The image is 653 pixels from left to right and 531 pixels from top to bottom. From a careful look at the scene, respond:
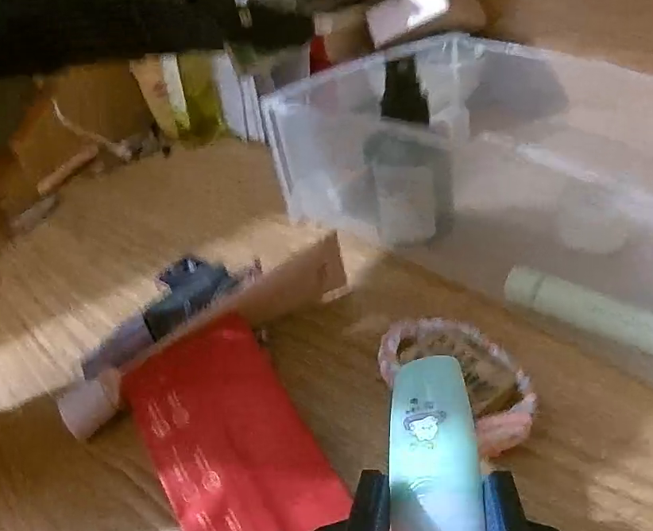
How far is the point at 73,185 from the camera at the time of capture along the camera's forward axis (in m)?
0.466

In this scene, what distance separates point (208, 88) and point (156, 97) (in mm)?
62

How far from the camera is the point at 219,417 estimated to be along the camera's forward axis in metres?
0.157

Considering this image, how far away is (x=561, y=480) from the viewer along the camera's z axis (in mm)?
133

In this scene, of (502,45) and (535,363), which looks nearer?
(535,363)

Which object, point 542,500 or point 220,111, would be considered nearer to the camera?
point 542,500

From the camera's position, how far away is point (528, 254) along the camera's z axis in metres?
0.173

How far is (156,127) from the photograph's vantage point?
20.13 inches

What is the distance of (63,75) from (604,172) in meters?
0.512

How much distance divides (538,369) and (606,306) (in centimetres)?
3.7

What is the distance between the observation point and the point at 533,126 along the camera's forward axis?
30.4 cm

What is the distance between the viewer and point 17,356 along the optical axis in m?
0.257

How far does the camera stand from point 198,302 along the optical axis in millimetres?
209

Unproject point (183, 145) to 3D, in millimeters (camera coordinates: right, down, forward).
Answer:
(-141, -120, 456)

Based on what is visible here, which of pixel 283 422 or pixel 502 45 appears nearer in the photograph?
pixel 283 422

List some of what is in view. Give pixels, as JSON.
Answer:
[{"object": "pale green bangle", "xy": [436, 475]}]

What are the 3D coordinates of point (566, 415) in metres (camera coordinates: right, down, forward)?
(0.084, 0.051, 0.152)

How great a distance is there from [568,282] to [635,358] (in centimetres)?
3.9
